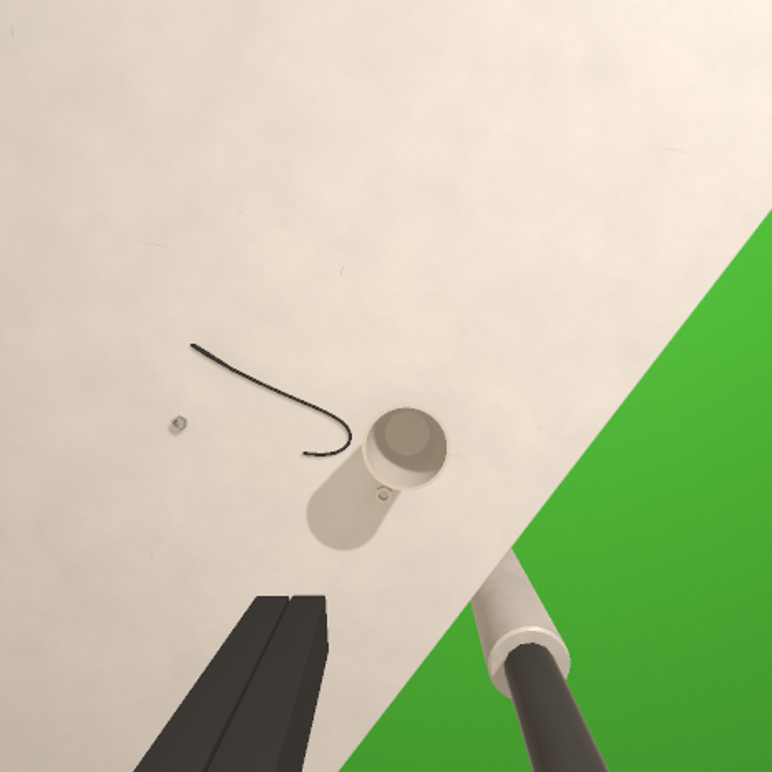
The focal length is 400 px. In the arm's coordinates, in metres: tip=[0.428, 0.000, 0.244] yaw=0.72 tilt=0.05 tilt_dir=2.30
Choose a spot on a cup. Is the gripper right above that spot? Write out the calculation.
Cup: at (405, 447)
Where the gripper would land: (374, 450)
Error right in the image ~ 0.028 m
Error up in the image ~ -0.007 m
Image right, in the arm's axes = (cos(yaw), sin(yaw)) = (cos(0.72), sin(0.72)) = (0.752, 0.659)
Image up, in the arm's axes = (-sin(yaw), cos(yaw)) = (-0.659, 0.752)
Move = error right * image right + error up * image up = 0.028 * (0.752, 0.659) + (-0.007) * (-0.659, 0.752) = (0.026, 0.013) m
Target = tip + move = (0.428, 0.000) + (0.026, 0.013) = (0.454, 0.013) m
Distance to move = sqrt(0.026**2 + 0.013**2) = 0.029 m
Lined up (within 0.02 m)? 0.029 >= 0.02, so no
